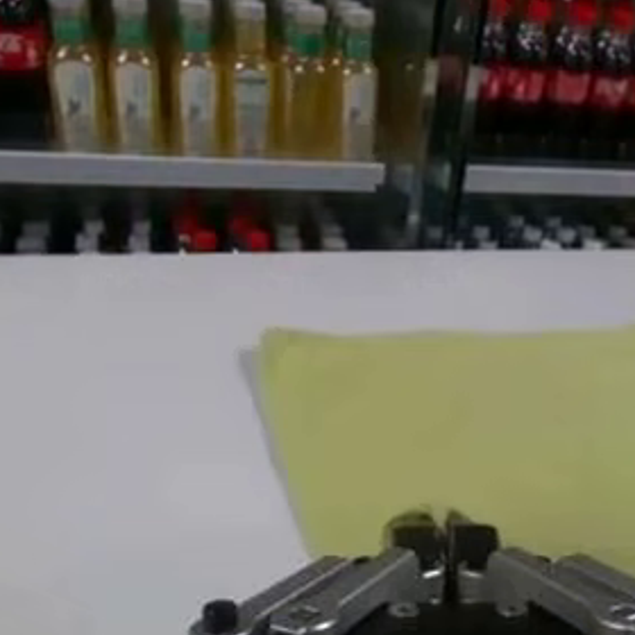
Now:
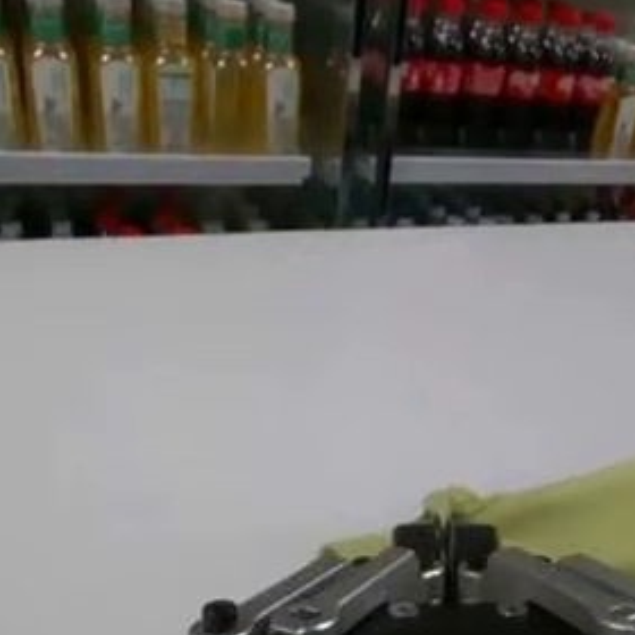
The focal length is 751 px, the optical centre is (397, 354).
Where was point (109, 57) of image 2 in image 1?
[189, 63]
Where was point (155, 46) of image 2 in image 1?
[234, 52]
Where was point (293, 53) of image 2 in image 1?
[371, 59]
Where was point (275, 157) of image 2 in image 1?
[349, 163]
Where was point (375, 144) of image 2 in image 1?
[450, 152]
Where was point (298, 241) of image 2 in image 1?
[347, 260]
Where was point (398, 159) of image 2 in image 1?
[473, 169]
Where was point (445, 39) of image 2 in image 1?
[529, 45]
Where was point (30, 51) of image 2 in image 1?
[115, 56]
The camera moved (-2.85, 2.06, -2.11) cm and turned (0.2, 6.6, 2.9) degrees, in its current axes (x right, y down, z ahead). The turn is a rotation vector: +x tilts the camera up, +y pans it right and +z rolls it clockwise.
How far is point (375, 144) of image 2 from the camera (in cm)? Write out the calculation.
In image 1: (450, 152)
Lens distortion: small
Without the rotation = (450, 152) rotated by (-0.2, -6.6, -2.9) degrees = (353, 155)
Parallax in x = 353 - 375 = -22 px
Pixels from centre = 353 - 397 = -44 px
Depth = (focal length * move right - pixels from centre * move ahead) / parallax = (751 * (-2.85) - (-44) * (-2.11)) / (-22) = (-2140.35 - 92.84) / (-22) = -2233.19 / (-22) = 101.5 cm
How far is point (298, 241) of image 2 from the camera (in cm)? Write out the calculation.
In image 1: (347, 260)
Lens distortion: small
Without the rotation = (347, 260) rotated by (-0.2, -6.6, -2.9) degrees = (254, 266)
Parallax in x = 254 - 298 = -44 px
Pixels from centre = 254 - 397 = -143 px
Depth = (focal length * move right - pixels from centre * move ahead) / parallax = (751 * (-2.85) - (-143) * (-2.11)) / (-44) = (-2140.35 - 301.73) / (-44) = -2442.08 / (-44) = 55.5 cm
